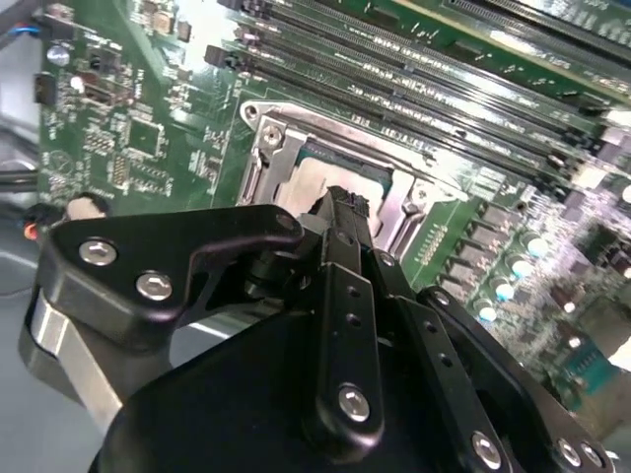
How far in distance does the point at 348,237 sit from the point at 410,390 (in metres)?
0.058

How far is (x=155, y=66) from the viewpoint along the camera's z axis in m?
0.166

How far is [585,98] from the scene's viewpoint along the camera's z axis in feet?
0.442

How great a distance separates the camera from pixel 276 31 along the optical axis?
0.152 metres

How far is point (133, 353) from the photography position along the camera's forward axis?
0.068 m

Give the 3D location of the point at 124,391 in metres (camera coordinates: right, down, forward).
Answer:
(-0.030, 0.025, 0.061)

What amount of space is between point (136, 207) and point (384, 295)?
14.5 centimetres

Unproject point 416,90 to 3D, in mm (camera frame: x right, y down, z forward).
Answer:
(41, -58, 156)

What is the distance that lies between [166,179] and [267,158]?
53 mm

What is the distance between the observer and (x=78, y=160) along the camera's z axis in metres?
0.190

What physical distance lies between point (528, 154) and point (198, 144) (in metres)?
0.143

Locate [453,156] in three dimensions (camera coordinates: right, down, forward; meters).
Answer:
(0.059, -0.033, 0.166)

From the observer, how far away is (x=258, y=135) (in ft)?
0.554

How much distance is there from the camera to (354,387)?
6.5 cm

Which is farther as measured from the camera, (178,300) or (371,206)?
(371,206)

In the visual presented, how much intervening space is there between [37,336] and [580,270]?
0.684ft

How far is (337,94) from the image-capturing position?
0.525 feet

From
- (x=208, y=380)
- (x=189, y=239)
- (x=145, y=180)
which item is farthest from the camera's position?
(x=145, y=180)

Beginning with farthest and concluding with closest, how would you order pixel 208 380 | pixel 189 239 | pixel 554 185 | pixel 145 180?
pixel 145 180
pixel 554 185
pixel 189 239
pixel 208 380

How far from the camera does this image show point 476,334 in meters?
0.107

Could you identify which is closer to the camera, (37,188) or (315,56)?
(315,56)

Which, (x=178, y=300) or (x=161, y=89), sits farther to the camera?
(x=161, y=89)

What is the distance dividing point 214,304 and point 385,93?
0.109 m
